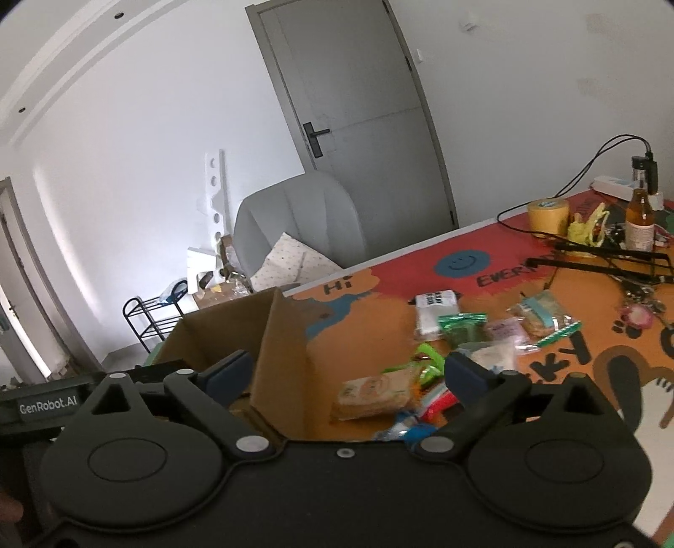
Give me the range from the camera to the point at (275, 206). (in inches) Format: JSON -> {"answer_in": 45.6}
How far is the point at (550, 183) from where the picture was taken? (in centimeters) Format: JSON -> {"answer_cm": 93.0}
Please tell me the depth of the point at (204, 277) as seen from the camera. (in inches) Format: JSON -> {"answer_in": 74.0}
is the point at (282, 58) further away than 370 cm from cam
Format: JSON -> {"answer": false}
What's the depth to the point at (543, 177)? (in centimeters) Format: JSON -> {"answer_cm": 96.0}
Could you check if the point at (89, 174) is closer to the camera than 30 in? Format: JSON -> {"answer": false}
